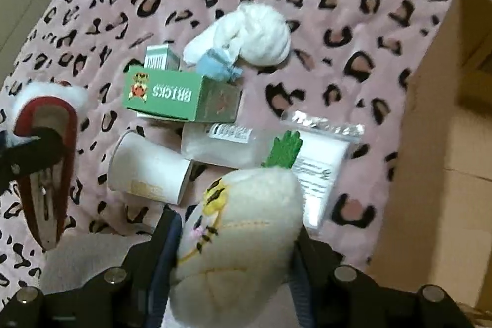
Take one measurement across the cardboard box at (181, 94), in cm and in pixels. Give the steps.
Real size ≈ 4.2 cm
Edge pixels: (179, 120), (184, 71)
Size in pixels = √((184 - 179)² + (120 - 71)²) = 49 px
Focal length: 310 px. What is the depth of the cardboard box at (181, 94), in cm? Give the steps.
Distance = focal length × real size / size in pixels = 310 × 4.2 / 49 = 26.6 cm
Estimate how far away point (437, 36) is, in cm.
19.5
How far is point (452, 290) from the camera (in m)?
0.22
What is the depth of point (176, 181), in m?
0.30
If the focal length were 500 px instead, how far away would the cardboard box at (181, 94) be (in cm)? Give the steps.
Distance = focal length × real size / size in pixels = 500 × 4.2 / 49 = 42.9 cm
